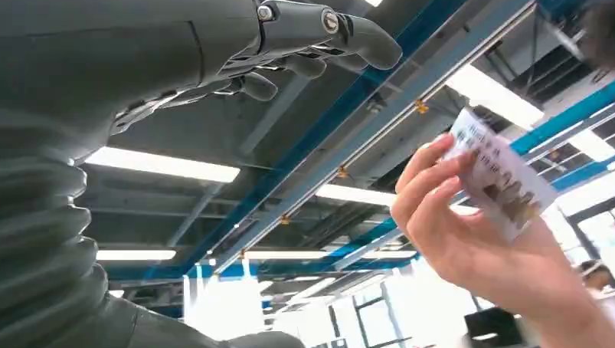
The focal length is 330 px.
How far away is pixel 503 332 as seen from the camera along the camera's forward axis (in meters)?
2.24

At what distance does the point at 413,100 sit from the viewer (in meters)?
2.39

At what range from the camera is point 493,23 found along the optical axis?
2.04 m

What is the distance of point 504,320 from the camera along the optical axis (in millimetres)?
2247

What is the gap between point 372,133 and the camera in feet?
8.69

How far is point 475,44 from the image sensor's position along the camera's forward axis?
6.918 feet

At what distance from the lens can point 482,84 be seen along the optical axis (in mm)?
2376
